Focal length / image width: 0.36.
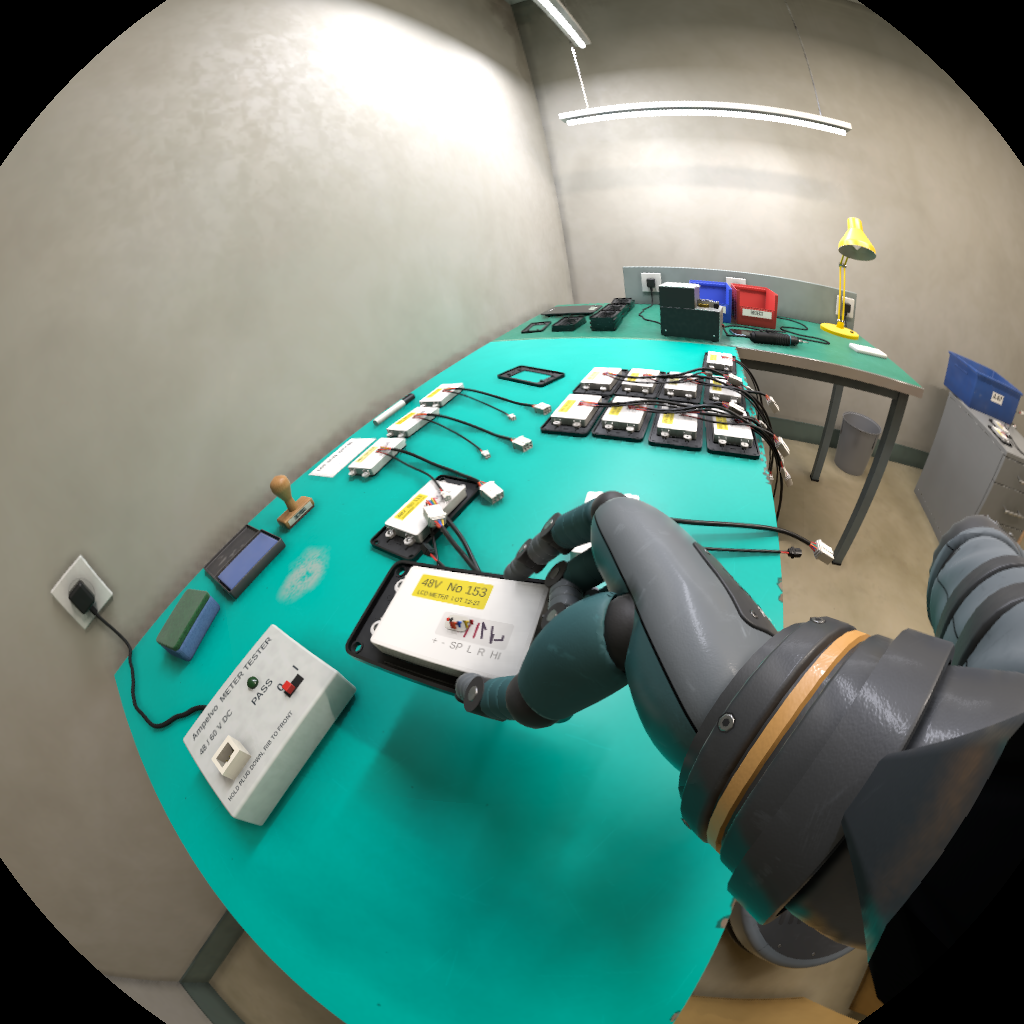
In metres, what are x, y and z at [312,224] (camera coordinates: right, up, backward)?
(-0.400, 0.577, -0.513)

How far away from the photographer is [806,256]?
3.491ft

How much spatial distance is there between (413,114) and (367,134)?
228 mm

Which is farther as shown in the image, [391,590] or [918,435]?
[918,435]

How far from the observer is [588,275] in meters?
1.672

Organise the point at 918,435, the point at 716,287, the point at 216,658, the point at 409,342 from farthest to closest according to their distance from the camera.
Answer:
the point at 918,435, the point at 716,287, the point at 409,342, the point at 216,658

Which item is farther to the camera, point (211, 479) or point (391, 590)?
point (211, 479)

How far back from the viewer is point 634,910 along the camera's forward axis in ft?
0.396

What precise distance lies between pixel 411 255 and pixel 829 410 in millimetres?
1728

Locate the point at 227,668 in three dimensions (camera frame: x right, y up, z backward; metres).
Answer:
(-0.319, -0.176, -0.306)

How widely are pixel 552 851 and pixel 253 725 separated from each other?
0.243 meters

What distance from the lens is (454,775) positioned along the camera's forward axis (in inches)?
8.48

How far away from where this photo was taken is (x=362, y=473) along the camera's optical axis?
0.562 meters

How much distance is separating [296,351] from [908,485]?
2.665 metres

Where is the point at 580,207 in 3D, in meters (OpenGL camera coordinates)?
(0.348, 1.546, -1.426)

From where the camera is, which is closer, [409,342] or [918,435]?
[409,342]

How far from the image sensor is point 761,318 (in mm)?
932

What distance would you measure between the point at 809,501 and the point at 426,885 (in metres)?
1.847

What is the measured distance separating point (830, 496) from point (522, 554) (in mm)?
1861

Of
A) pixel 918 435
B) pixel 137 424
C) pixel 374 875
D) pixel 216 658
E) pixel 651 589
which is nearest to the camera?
pixel 651 589

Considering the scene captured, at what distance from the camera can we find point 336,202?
53.6cm

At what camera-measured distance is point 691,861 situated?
0.137 meters

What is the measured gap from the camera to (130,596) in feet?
1.163
